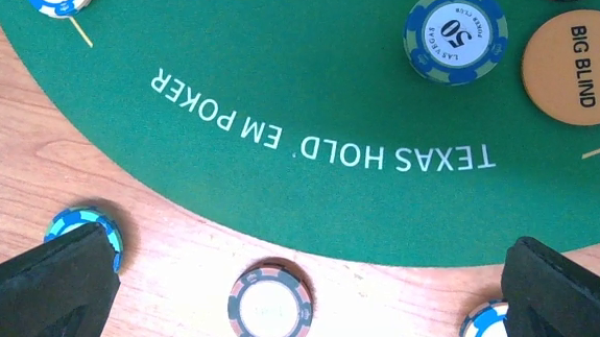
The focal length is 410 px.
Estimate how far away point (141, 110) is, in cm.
20.3
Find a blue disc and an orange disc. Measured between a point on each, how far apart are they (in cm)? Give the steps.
Blue disc: at (456, 30), depth ≈ 16.6 cm
Orange disc: at (581, 59), depth ≈ 17.1 cm
Gap in the image plane ≈ 5.6 cm
Depth gap = 17.1 - 16.6 = 0.5 cm
Straight-line distance = √(gap in the image plane² + depth gap²) = √(5.6² + 0.5²) = 5.6 cm
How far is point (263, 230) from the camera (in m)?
0.193
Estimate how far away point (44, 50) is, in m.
0.212
